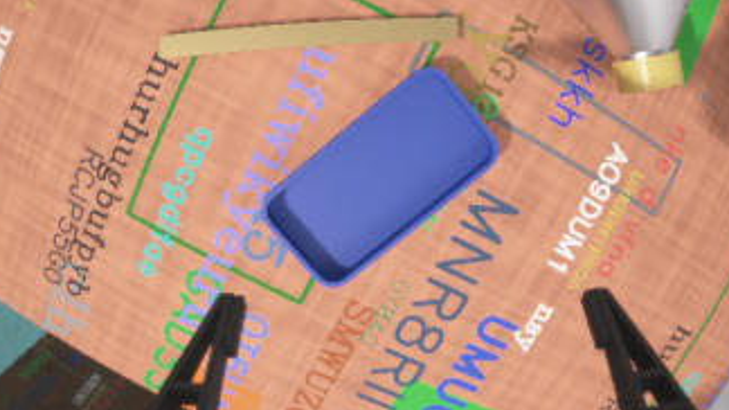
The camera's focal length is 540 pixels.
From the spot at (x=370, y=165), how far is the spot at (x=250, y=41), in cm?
roughly 7.5 cm
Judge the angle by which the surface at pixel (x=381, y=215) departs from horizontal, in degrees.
roughly 0 deg
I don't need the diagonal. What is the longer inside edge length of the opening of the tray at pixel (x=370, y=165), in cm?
roughly 9.6 cm
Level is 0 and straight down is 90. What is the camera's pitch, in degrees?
roughly 77 deg
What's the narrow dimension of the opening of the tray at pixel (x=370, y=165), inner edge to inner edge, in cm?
roughly 4.8 cm
